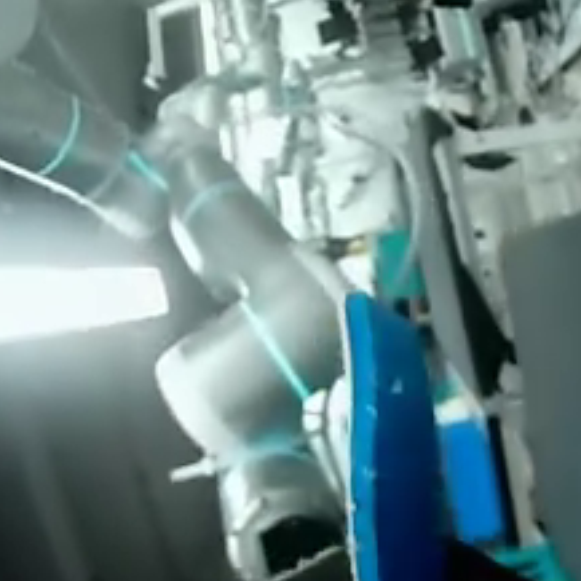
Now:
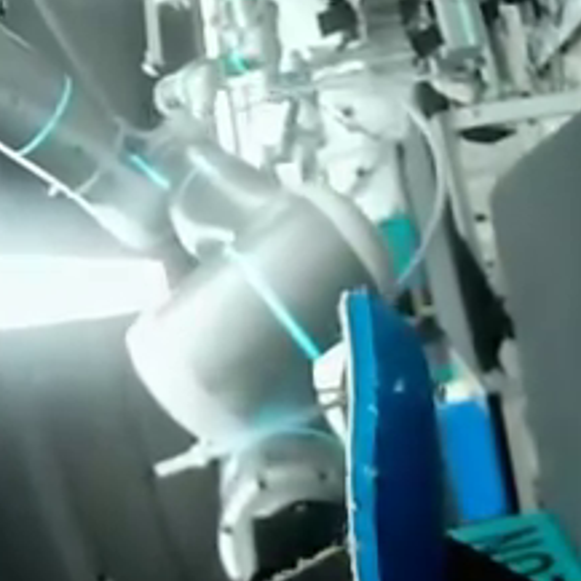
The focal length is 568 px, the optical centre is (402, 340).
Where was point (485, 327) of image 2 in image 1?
[486, 352]
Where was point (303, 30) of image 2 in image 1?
[304, 40]
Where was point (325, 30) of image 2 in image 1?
[325, 39]
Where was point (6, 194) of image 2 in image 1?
[6, 200]
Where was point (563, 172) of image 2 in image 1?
[578, 252]
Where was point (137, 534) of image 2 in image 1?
[134, 540]
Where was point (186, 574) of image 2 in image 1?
out of view
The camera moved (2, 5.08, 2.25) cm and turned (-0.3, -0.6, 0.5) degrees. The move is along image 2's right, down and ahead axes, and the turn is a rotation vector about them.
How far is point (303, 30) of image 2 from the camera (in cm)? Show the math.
In image 1: (304, 40)
Lens distortion: too large to triangulate
Depth ≈ 331.8 cm
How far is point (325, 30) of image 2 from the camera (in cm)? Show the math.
In image 1: (325, 39)
Lens distortion: too large to triangulate
Depth ≈ 316.8 cm
